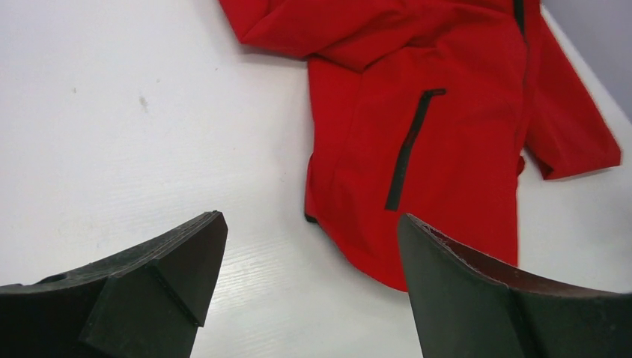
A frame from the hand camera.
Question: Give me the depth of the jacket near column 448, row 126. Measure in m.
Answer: 0.405 m

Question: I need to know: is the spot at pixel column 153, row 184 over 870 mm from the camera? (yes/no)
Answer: no

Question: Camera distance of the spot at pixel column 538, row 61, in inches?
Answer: 19.4 in

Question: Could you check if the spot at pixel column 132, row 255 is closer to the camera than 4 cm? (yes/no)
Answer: no

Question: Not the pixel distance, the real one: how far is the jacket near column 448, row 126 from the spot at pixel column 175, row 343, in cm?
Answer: 38.8 cm

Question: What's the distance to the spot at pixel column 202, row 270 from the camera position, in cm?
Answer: 12.1 cm

